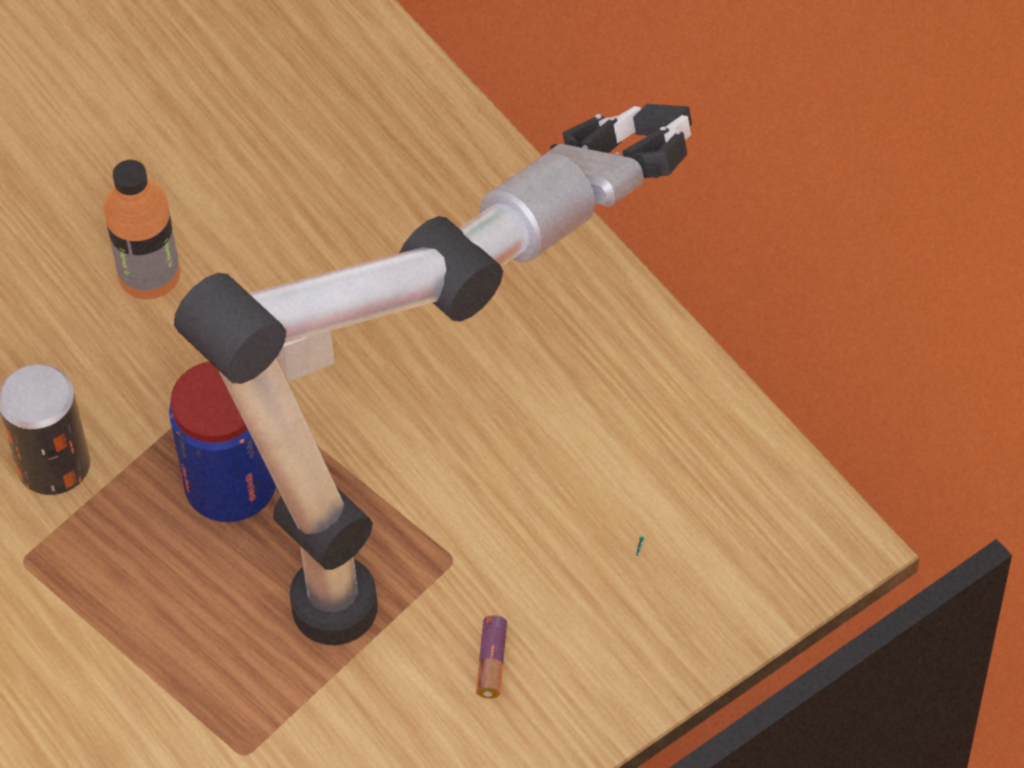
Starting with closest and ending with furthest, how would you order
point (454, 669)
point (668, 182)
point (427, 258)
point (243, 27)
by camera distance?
point (427, 258)
point (454, 669)
point (243, 27)
point (668, 182)

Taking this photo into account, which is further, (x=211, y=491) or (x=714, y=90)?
(x=714, y=90)

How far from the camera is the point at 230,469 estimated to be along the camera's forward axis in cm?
290.7

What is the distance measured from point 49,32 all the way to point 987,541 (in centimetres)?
117.5

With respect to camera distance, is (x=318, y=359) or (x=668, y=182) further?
(x=668, y=182)

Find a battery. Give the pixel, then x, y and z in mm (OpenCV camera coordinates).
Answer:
[491, 657], at (-17, 233, 2888)

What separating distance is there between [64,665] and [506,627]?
1.252ft

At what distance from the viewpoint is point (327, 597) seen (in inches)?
113.27

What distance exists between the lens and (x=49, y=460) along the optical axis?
9.687 ft

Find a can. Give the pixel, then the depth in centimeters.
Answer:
(44, 429), 291.0 centimeters

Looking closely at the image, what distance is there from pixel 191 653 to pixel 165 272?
378 mm

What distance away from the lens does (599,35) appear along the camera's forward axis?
13.429ft

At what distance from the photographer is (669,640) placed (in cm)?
291.7

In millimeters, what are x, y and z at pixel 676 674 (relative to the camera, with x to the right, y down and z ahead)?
(141, 248, 2899)

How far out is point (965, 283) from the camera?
3891 millimetres

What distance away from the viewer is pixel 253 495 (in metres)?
2.96

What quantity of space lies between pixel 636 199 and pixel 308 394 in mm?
990

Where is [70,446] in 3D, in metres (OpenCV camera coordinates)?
(-0.385, 0.054, 2.954)

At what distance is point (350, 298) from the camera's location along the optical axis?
2.53 metres
